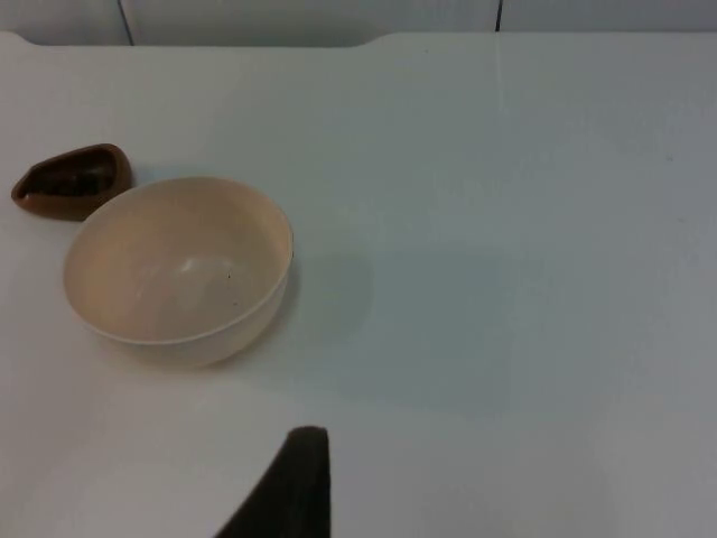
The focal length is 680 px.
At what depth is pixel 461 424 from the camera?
42.6 cm

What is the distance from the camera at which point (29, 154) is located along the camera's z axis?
0.62m

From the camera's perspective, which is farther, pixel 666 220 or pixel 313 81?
pixel 313 81

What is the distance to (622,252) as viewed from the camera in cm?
51.4

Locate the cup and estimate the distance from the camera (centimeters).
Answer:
(73, 179), 56.5 centimeters

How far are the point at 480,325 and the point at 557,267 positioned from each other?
0.08m

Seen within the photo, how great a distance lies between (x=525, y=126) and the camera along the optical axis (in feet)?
2.02

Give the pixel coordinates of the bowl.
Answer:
(213,331)

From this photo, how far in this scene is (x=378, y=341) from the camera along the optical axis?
469 millimetres

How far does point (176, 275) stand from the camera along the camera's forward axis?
0.51 meters

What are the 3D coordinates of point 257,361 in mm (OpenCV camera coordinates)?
(-68, 49, 462)

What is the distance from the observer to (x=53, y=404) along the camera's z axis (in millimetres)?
447

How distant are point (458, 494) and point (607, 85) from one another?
0.44 metres

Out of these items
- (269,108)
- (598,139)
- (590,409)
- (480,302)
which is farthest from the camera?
(269,108)

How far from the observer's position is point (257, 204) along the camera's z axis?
473 mm

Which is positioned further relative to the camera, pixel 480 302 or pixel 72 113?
pixel 72 113

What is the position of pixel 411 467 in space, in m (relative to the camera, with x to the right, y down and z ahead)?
(0.032, 0.107, 0.408)

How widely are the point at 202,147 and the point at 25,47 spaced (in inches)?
11.01

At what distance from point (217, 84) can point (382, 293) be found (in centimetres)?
31.4
